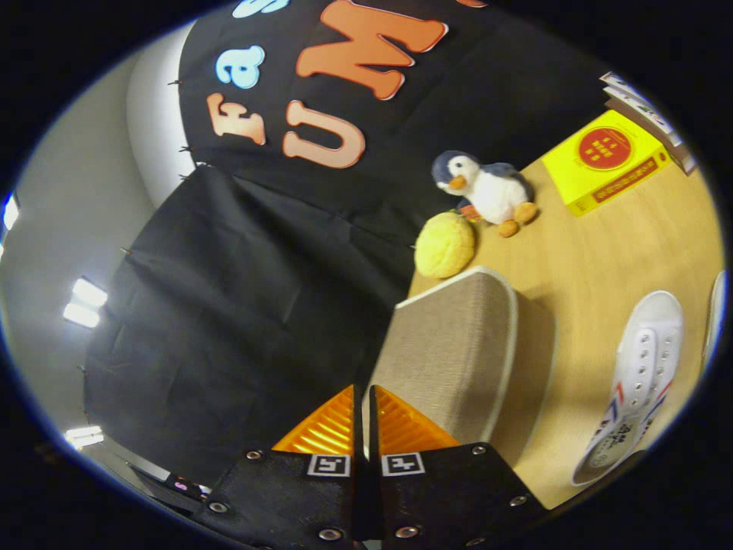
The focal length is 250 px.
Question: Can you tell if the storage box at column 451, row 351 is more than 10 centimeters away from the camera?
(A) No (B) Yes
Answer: (B) Yes

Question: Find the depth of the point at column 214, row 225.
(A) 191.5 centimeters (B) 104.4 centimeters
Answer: (B) 104.4 centimeters

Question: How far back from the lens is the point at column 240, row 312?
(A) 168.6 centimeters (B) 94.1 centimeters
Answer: (B) 94.1 centimeters

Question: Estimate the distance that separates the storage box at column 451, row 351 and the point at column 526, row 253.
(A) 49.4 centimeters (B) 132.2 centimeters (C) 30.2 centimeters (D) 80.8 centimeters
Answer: (C) 30.2 centimeters

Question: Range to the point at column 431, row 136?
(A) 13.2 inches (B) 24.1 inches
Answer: (B) 24.1 inches

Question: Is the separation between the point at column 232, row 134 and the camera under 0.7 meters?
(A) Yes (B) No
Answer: (B) No

